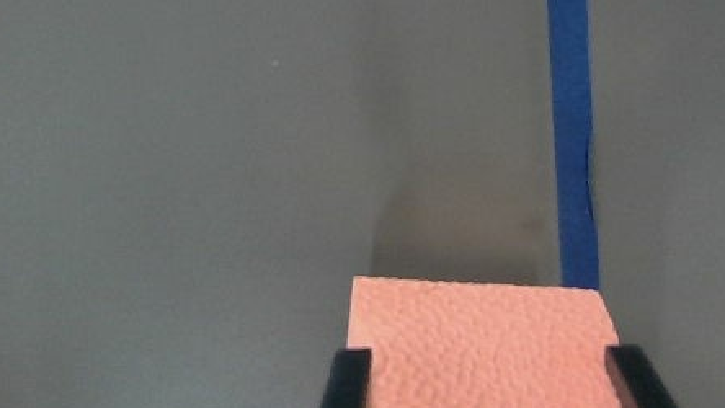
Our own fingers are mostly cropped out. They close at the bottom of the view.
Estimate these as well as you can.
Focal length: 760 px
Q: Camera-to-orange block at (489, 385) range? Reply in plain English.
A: From the lens, the orange block at (489, 385) is about 14cm away.
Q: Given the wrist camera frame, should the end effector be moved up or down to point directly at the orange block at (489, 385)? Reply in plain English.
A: Going by the hand-eye camera, the hand must shift toward the orange block at (489, 385) up.
